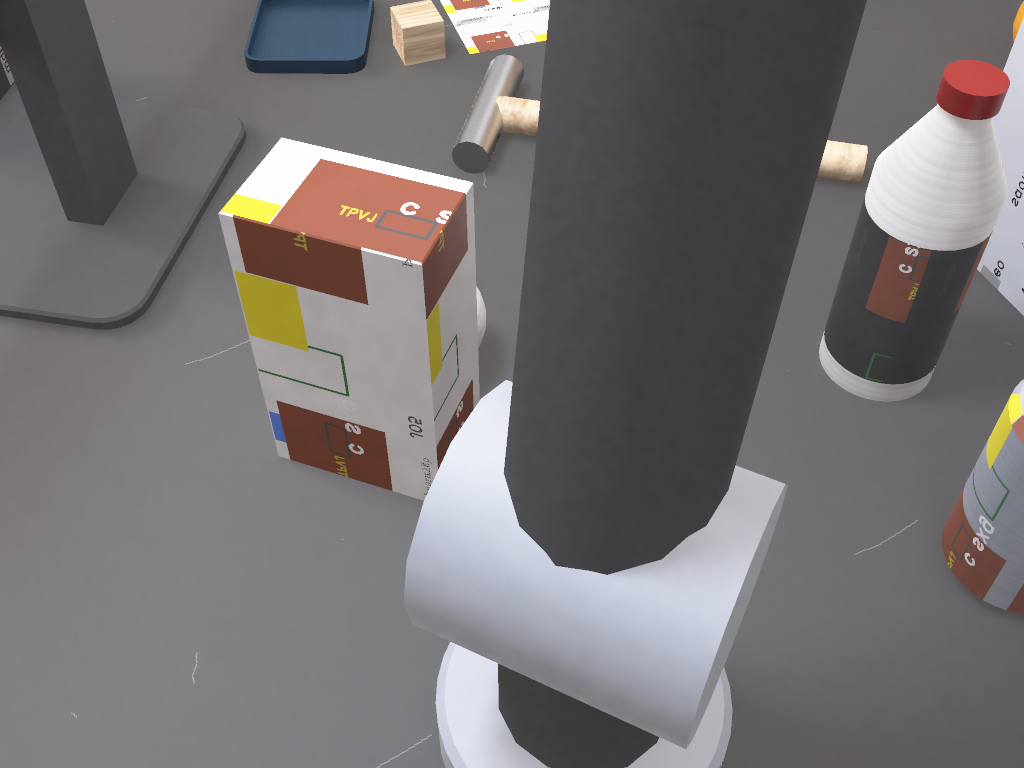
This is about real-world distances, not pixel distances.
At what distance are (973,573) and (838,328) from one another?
15.6cm

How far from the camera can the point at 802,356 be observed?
2.197 feet

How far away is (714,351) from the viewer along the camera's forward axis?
0.303m

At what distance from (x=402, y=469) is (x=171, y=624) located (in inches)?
5.37

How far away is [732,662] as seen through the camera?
53.7cm

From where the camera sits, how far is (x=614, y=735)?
44.0 cm

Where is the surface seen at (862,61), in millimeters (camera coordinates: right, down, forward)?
(274, -252, 879)

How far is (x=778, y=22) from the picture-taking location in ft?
0.799

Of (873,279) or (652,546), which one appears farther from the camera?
(873,279)

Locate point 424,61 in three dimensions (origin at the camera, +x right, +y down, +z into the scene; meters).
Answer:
(-0.068, -0.251, 0.875)

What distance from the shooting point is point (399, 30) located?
0.858 metres

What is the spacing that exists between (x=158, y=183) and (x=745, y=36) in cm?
59.5

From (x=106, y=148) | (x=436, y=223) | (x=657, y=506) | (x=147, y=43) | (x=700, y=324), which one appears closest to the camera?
(x=700, y=324)

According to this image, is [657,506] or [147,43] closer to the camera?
[657,506]

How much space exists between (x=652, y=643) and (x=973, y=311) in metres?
0.436

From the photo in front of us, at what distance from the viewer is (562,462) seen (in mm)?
337

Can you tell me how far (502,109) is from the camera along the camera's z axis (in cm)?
79.7
